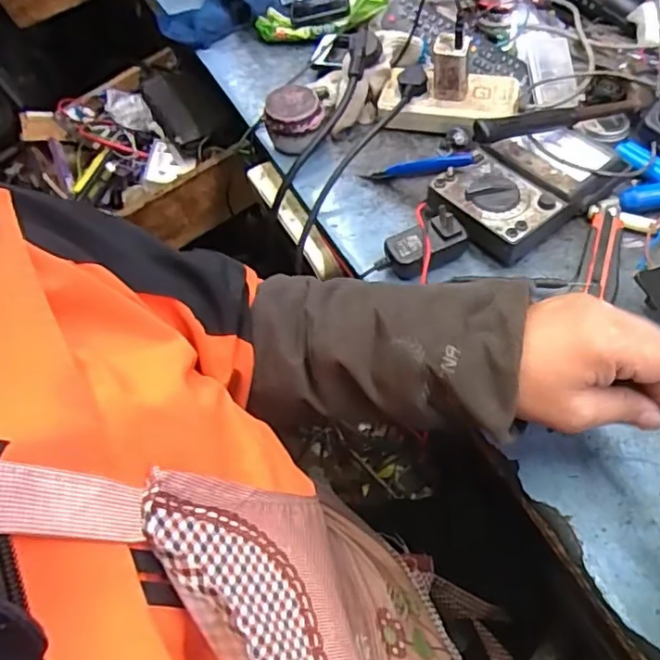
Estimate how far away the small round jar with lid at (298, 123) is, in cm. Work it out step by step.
Endpoints: (294, 83), (294, 155)
True size ≈ 7.7 cm
Size in pixels = 155 - 83 = 72 px
Focal length ≈ 600 px
Distance from the camera = focal length * true size / size in pixels = 600 * 7.7 / 72 = 64.2 cm
